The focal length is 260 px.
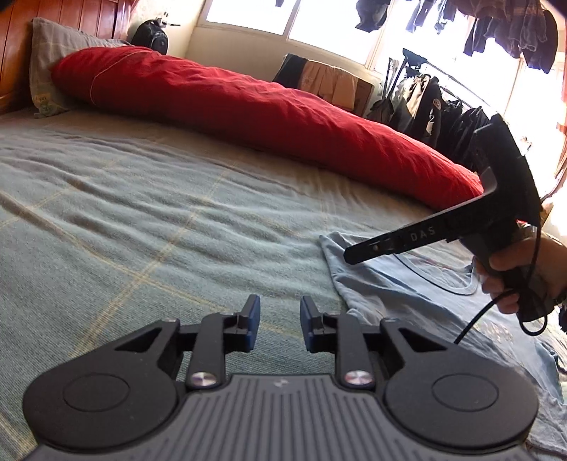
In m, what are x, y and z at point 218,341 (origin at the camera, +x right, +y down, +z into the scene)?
(-0.020, 0.033, 0.081)

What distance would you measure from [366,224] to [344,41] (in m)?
2.277

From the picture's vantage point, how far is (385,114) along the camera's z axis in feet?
5.515

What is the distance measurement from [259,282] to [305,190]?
0.885 ft

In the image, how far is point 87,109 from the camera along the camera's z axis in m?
0.546

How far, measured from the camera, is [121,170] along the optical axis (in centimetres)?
30.6

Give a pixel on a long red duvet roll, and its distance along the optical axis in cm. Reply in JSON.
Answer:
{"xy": [248, 106], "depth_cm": 52.0}

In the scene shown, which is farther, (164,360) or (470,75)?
(470,75)

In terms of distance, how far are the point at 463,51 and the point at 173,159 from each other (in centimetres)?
273.0

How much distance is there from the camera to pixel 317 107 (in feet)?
2.050

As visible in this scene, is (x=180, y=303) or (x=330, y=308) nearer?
(x=180, y=303)

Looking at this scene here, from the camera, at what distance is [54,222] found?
181 millimetres

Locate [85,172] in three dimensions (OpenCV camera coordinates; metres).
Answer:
(-0.258, -0.088, 0.270)

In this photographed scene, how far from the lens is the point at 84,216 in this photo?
8.12 inches

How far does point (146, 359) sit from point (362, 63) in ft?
8.479

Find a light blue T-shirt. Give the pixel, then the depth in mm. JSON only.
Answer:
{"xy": [408, 290], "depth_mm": 271}

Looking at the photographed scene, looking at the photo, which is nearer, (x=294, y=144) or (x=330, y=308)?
(x=330, y=308)

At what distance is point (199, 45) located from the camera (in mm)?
1827

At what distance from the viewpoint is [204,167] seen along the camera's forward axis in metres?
0.394

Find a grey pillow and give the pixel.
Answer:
(49, 49)
